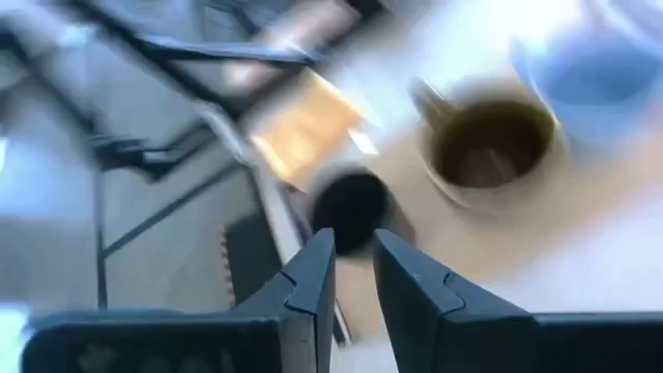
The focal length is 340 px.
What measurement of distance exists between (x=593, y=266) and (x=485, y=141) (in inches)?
5.91

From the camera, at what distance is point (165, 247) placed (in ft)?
5.962

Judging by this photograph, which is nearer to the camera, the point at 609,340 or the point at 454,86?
the point at 609,340

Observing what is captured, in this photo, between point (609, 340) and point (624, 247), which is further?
point (624, 247)

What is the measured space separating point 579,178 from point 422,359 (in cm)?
33.1

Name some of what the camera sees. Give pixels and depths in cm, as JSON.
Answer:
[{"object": "brown mug", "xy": [489, 153], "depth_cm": 35.4}, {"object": "black cup", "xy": [350, 210], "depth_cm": 31.5}, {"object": "light-blue mug", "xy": [600, 84], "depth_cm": 33.0}]

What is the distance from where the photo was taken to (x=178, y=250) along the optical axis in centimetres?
176.5

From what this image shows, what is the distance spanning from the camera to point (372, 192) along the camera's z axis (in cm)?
31.0

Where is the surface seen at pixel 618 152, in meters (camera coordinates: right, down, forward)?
(0.267, -0.032, 0.308)

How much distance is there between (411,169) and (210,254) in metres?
1.485

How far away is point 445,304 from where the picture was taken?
6.2 cm

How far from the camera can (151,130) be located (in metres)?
0.853

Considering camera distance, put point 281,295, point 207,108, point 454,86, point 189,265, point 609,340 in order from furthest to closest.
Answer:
point 189,265
point 207,108
point 454,86
point 281,295
point 609,340

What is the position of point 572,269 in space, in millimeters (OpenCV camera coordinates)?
(215, 73, 297)

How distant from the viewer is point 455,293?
0.065 m

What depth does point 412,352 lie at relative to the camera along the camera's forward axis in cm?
7.5

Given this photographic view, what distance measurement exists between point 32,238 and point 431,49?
3.207m

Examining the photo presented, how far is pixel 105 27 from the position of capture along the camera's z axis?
0.495m
